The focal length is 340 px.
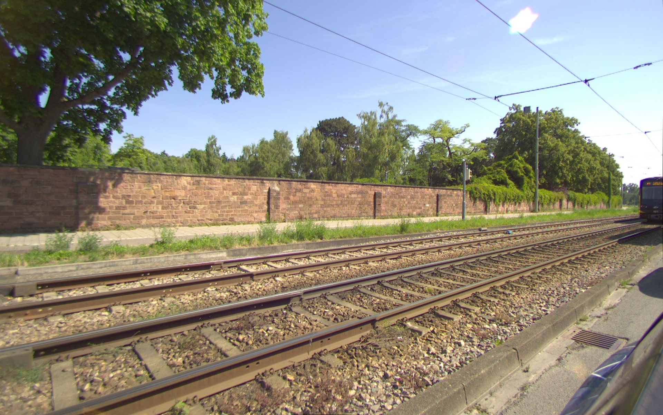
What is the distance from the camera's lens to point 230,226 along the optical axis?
1382 cm

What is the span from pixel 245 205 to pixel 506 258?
34.3 feet

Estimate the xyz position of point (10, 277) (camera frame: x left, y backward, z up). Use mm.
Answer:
(5382, -5832, -1215)

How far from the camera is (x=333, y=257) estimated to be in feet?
29.9

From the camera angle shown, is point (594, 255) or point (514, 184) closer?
point (594, 255)

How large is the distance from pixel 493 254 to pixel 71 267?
9792 mm

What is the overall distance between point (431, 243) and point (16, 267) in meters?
10.8

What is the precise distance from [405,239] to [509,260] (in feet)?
12.2

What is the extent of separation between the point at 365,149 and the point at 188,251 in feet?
150

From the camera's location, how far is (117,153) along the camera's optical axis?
224ft

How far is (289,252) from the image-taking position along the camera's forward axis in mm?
9572

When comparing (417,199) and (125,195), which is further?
(417,199)

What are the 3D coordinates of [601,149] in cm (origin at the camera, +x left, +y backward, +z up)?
(-6053, -7560, 1150)

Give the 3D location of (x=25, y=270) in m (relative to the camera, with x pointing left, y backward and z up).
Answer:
(5.29, -6.02, -1.13)

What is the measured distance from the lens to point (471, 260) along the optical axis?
27.7ft

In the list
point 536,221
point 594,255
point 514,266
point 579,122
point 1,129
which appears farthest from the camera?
point 579,122

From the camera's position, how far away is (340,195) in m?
18.9

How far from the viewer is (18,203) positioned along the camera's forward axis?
10.3 m

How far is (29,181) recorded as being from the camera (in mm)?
10507

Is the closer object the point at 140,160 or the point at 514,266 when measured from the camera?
the point at 514,266

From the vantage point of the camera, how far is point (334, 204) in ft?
61.2

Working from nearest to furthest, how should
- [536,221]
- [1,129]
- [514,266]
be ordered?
1. [514,266]
2. [1,129]
3. [536,221]

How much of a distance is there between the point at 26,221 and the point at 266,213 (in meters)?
8.33
